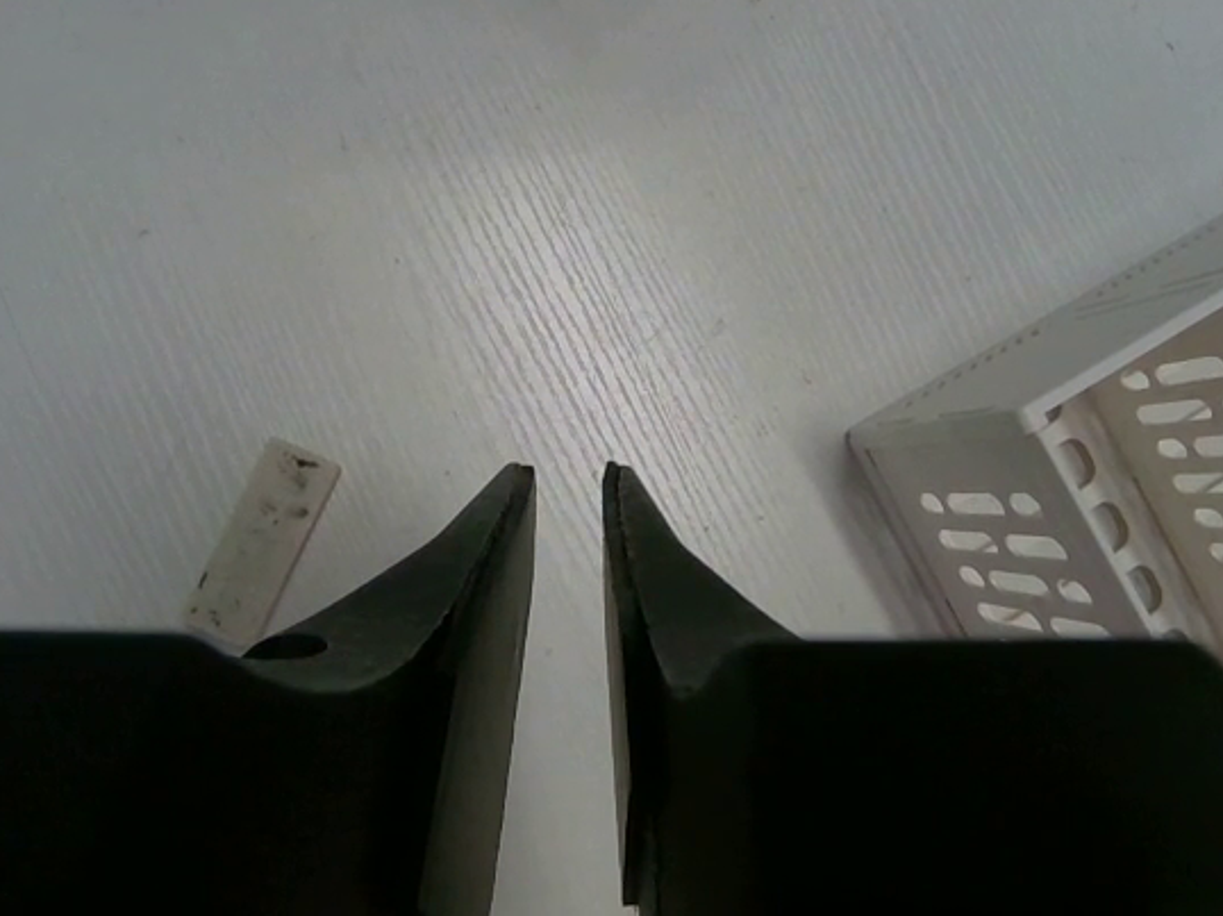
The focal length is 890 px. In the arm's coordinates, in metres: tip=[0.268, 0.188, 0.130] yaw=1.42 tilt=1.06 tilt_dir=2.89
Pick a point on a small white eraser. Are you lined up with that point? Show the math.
Small white eraser: at (273, 521)
Where the gripper would land if lowered straight down: (511, 508)
Error right in the picture: about -0.066 m
Error up in the picture: about -0.005 m
Picture right, in the arm's axes = (cos(yaw), sin(yaw)) = (cos(1.42), sin(1.42)) = (0.150, 0.989)
Picture up, in the arm's axes = (-sin(yaw), cos(yaw)) = (-0.989, 0.150)
Move = error right * picture right + error up * picture up = -0.066 * (0.150, 0.989) + (-0.005) * (-0.989, 0.150) = (-0.005, -0.066) m
Target = tip + move = (0.268, 0.188) + (-0.005, -0.066) = (0.263, 0.122) m
Distance to move = sqrt((-0.005)^2 + (-0.066)^2) = 0.066 m
Lined up (within 0.02 m)? 0.066 >= 0.02, so no
